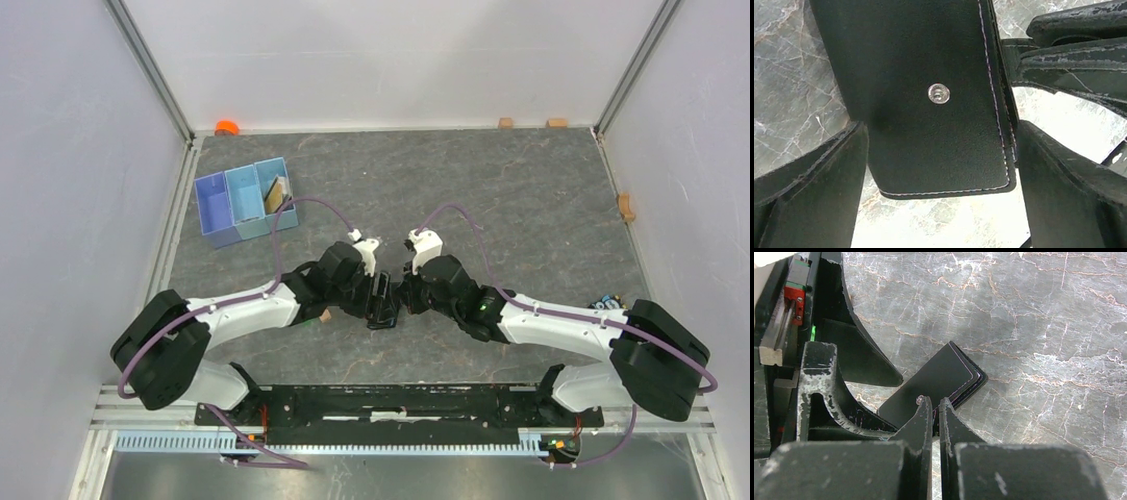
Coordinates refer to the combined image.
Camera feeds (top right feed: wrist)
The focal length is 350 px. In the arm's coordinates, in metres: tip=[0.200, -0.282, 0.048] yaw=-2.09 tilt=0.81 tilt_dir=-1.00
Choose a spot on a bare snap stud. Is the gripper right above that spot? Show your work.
Bare snap stud: pixel (939, 93)
Spot straight below the gripper: (940, 128)
Gap right in the image ≈ -0.004 m
Gap up in the image ≈ 0.017 m
Image right, in the arm's axes = (cos(yaw), sin(yaw)) = (cos(-2.09), sin(-2.09)) = (-0.496, -0.868)
Image up, in the arm's axes = (-sin(yaw), cos(yaw)) = (0.868, -0.496)
Move = gap right · image right + gap up · image up = -0.004 · (-0.496, -0.868) + 0.017 · (0.868, -0.496) = (0.017, -0.005) m
New position = tip + move = (0.200, -0.282) + (0.017, -0.005) = (0.217, -0.287) m
Length of the move = √(0.017² + (-0.005)²) = 0.018 m
Lined up (within 0.02 m)? 0.018 < 0.02, so yes
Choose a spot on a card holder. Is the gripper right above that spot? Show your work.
Card holder: pixel (912, 52)
Spot straight below the gripper: (940, 128)
Gap right in the image ≈ -0.013 m
Gap up in the image ≈ 0.033 m
Image right, in the arm's axes = (cos(yaw), sin(yaw)) = (cos(-2.09), sin(-2.09)) = (-0.496, -0.868)
Image up, in the arm's axes = (-sin(yaw), cos(yaw)) = (0.868, -0.496)
Move = gap right · image right + gap up · image up = -0.013 · (-0.496, -0.868) + 0.033 · (0.868, -0.496) = (0.035, -0.005) m
New position = tip + move = (0.200, -0.282) + (0.035, -0.005) = (0.235, -0.287) m
Length of the move = √(0.035² + (-0.005)²) = 0.035 m
Lined up (within 0.02 m)? 0.035 ≥ 0.02, so no
